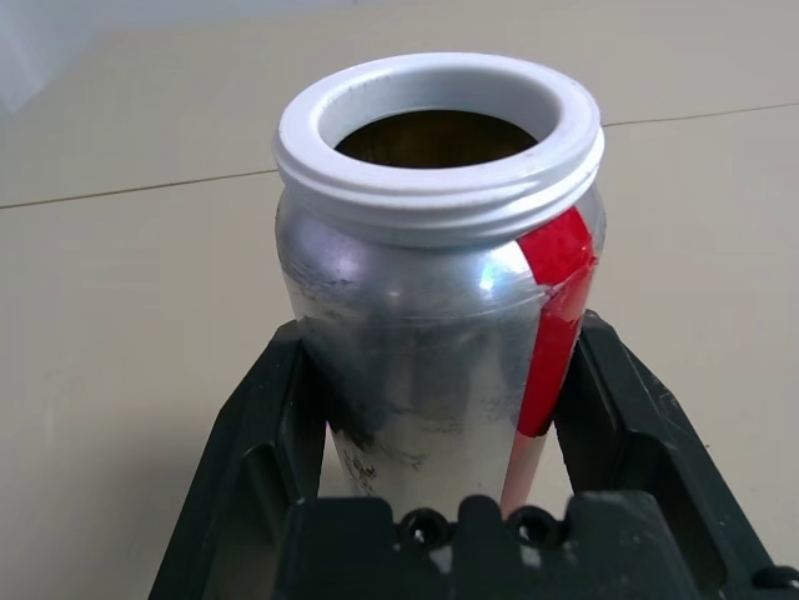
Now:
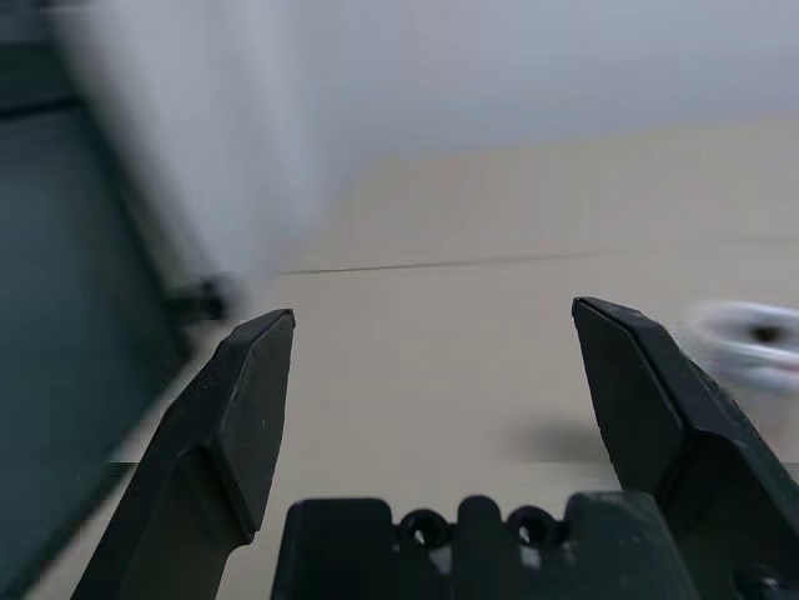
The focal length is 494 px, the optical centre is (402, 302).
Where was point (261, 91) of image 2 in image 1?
out of view
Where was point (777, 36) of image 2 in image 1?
out of view
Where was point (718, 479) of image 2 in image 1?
on the gripper
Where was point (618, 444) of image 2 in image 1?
on the gripper
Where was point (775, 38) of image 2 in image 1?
out of view
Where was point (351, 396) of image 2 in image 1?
out of view
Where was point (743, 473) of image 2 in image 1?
on the gripper
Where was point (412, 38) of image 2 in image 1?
out of view
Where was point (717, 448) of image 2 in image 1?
on the gripper
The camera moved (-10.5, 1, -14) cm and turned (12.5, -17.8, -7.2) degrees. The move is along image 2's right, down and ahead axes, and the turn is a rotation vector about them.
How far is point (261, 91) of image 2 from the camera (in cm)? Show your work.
In image 1: out of view, so can't triangulate
Depth ~ 96.4 cm
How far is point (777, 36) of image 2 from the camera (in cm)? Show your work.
In image 1: out of view, so can't triangulate
Depth ~ 77.6 cm
